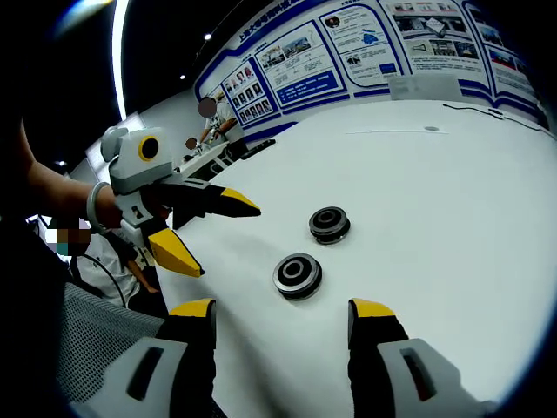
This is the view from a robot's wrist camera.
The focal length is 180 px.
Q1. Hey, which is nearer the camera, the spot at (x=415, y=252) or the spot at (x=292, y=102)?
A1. spot at (x=415, y=252)

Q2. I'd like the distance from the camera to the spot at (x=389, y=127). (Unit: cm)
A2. 39

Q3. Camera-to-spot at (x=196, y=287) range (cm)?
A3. 21

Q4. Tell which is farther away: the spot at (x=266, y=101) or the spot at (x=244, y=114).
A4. spot at (x=244, y=114)

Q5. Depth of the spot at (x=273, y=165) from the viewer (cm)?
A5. 46

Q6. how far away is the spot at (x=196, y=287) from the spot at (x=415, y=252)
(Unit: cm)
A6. 25

